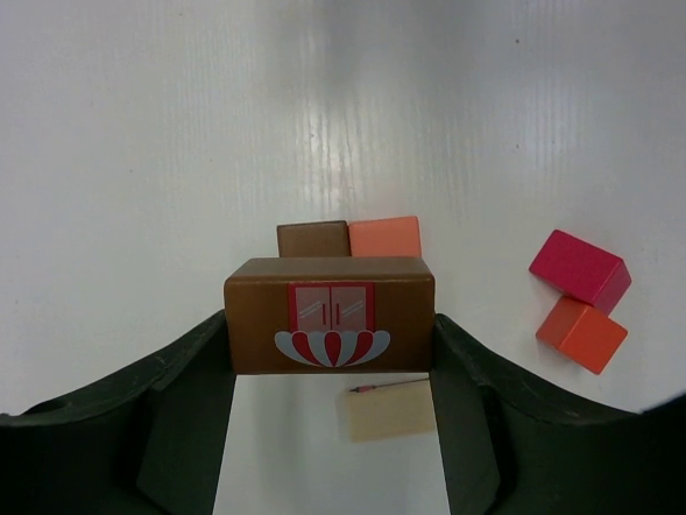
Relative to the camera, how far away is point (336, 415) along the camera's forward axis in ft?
0.908

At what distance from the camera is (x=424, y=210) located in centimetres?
26.6

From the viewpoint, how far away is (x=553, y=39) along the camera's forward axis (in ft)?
0.843

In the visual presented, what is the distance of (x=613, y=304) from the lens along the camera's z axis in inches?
10.34

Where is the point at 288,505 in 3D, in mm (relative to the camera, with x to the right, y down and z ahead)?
(-34, 155, 282)

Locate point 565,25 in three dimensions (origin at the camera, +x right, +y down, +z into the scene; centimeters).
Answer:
(12.6, -13.2, 25.6)

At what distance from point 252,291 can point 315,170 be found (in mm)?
150

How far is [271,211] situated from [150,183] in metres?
0.072

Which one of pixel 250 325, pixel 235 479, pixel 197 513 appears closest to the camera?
pixel 197 513

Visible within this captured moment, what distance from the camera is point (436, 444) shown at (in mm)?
277

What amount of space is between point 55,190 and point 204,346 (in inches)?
8.41

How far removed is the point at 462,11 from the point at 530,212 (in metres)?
0.121

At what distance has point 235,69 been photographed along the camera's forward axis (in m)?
0.261

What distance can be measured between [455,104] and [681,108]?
0.132 m

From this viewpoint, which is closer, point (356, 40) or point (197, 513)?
point (197, 513)

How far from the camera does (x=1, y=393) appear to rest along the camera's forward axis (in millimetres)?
278

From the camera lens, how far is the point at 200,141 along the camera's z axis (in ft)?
0.869

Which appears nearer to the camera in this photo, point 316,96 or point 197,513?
point 197,513

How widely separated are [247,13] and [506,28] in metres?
0.146

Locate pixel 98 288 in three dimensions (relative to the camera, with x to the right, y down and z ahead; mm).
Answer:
(-145, 18, 272)

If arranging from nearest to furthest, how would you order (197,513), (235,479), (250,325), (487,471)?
(487,471), (197,513), (250,325), (235,479)

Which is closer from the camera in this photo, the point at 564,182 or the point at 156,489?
the point at 156,489

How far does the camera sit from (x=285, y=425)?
0.911 ft
